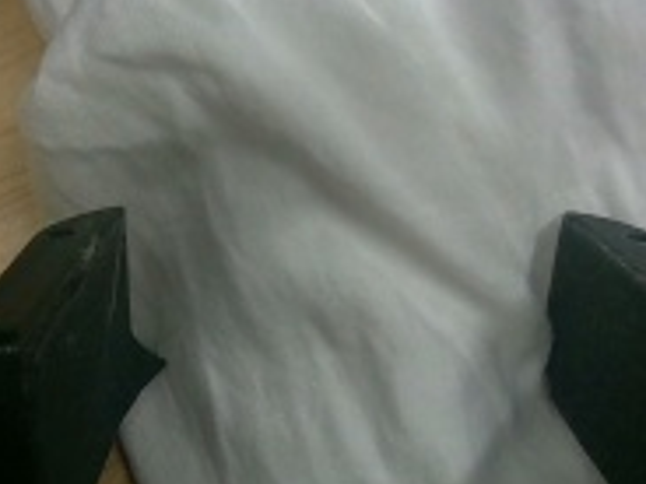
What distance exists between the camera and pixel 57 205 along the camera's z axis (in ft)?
0.323

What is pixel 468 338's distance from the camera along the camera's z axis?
0.311 feet

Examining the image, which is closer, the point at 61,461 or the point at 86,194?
the point at 61,461

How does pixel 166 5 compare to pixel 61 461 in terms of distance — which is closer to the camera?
pixel 61 461

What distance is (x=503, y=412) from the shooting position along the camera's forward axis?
3.60 inches

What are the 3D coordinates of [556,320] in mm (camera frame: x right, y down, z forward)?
(28, 10, 94)

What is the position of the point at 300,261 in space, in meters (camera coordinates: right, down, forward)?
(-0.003, 0.002, 0.095)

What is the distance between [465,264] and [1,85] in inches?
3.13

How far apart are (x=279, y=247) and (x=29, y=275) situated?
0.031 meters

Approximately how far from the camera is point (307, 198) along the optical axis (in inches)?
3.87

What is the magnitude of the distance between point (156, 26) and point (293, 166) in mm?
27

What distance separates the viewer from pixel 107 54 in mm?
102

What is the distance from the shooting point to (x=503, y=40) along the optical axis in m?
0.115

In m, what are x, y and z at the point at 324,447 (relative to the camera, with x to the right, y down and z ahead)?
(0.000, 0.023, 0.087)

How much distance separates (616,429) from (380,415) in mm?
25

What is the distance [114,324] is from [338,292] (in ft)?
0.089

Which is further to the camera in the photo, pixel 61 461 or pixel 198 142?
pixel 198 142

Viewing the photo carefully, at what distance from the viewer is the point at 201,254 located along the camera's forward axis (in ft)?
0.313

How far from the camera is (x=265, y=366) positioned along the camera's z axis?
0.090m

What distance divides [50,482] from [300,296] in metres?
0.038

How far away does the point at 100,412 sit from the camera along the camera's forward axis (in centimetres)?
7.8
